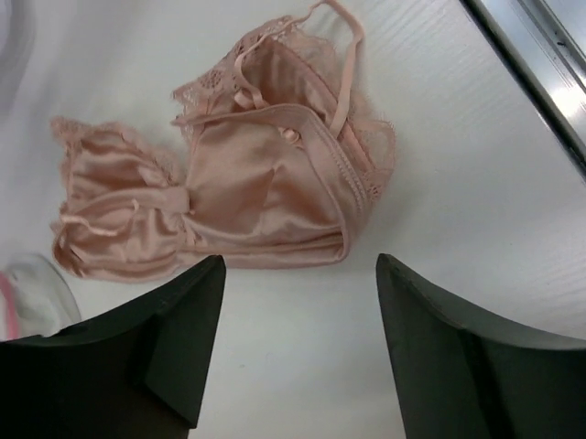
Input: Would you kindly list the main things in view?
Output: Pink satin garment with lace, pale surface, metallic strip, black gripper fingers
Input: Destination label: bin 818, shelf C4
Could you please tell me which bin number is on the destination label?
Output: The destination label gives bin 818.
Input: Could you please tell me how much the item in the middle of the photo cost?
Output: I'm sorry, but I can't tell its price from the photo.
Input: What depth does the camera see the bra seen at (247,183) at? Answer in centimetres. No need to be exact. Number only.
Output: 23
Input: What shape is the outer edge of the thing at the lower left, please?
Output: Its visible outer edge is curved and rounded.
